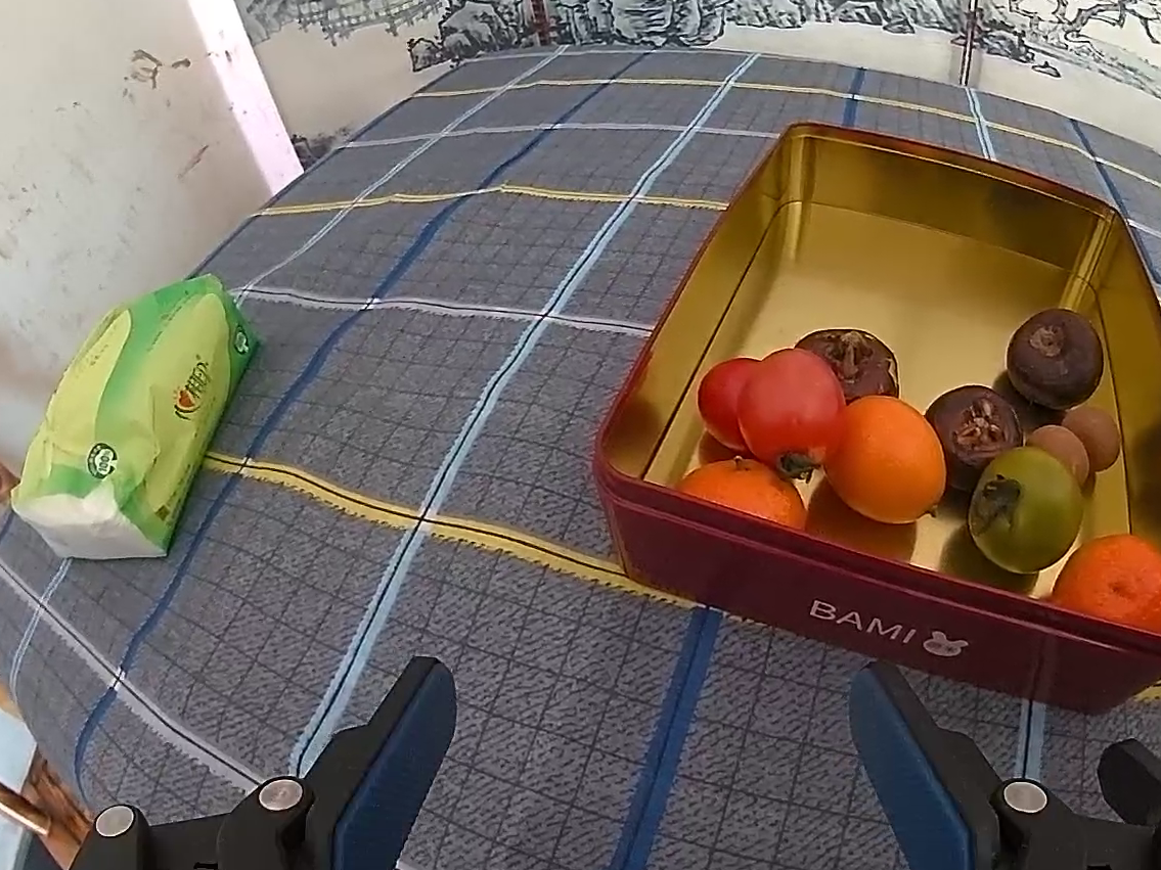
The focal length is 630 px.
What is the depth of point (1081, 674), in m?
0.133
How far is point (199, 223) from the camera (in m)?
0.744
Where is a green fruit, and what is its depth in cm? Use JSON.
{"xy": [1025, 513], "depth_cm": 15.6}
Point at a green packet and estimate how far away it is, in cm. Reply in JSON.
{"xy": [127, 426], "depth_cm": 19.4}
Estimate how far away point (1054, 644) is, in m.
0.128
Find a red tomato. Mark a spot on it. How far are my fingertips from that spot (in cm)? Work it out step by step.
Where the fingertips would meet: pixel (649, 661), depth ≈ 13.1 cm
Red tomato: pixel (792, 403), depth ≈ 16.3 cm
Forward = object depth − fingertip depth = 16.3 − 13.1 = 3.2 cm
Right of the fingertips ≈ 3.8 cm
Down from the fingertips ≈ -6.0 cm
Straight-line distance = √(forward² + right² + down²) = √(3.2² + 3.8² + (-6.0)²) = 7.8 cm
